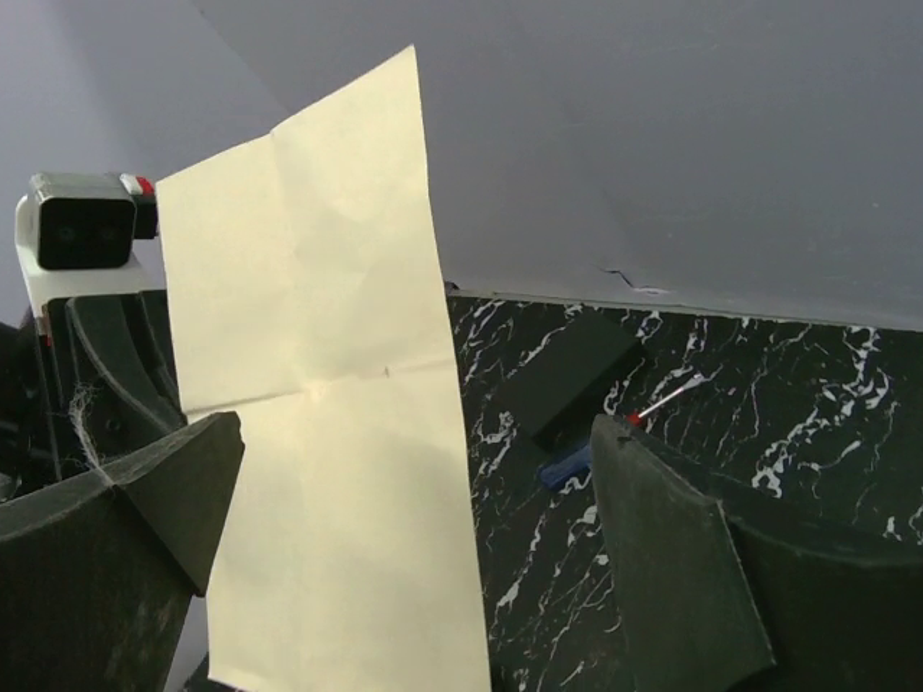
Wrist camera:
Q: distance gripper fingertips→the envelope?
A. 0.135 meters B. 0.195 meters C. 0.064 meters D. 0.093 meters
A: D
